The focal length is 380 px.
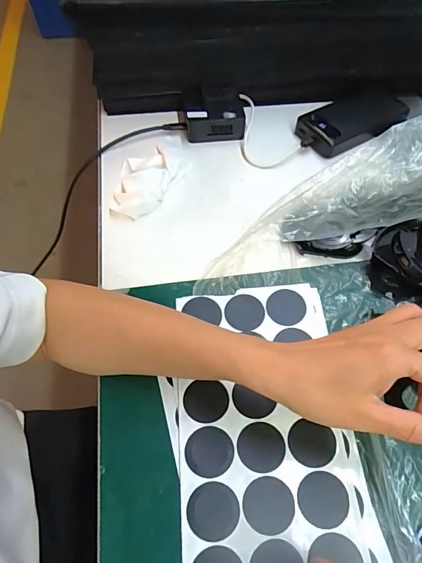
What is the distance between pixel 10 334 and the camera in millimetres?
287

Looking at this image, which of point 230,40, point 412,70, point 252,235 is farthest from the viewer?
point 412,70

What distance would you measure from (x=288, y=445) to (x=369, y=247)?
0.788 feet

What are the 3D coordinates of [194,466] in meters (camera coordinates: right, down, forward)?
(-0.014, 0.150, 0.300)

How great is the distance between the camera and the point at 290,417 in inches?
12.68

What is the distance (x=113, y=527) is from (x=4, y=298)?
0.191 meters

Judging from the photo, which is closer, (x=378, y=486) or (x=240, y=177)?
(x=378, y=486)

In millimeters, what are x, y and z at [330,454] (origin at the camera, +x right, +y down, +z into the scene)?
(99, 143, 301)

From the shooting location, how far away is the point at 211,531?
0.901ft

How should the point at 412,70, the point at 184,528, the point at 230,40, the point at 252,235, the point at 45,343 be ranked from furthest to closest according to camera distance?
the point at 412,70 → the point at 230,40 → the point at 252,235 → the point at 45,343 → the point at 184,528

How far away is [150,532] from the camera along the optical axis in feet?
0.915

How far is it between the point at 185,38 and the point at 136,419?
452 millimetres

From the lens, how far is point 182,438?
1.031 feet

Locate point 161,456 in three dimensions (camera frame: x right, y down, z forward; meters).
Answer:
(-0.041, 0.145, 0.308)

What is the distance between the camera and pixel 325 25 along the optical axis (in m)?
0.492

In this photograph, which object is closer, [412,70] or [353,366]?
[353,366]

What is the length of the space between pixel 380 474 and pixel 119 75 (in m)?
0.522

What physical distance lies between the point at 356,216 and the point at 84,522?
46.2 cm

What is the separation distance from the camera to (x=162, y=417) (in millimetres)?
323

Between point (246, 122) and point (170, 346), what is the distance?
14.25 inches

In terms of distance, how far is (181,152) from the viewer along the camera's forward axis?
50.4 centimetres

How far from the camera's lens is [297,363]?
0.831 feet

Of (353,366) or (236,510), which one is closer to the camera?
(353,366)
